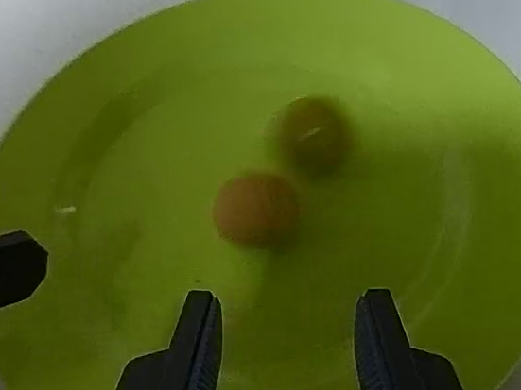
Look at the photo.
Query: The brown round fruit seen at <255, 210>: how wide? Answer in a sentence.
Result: The width of the brown round fruit seen at <255, 210> is 30 millimetres.
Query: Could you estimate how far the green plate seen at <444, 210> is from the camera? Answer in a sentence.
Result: In camera coordinates, the green plate seen at <444, 210> has a depth of 197 millimetres.
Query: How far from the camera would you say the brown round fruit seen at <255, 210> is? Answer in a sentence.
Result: The distance between the lens and the brown round fruit seen at <255, 210> is 198 millimetres.
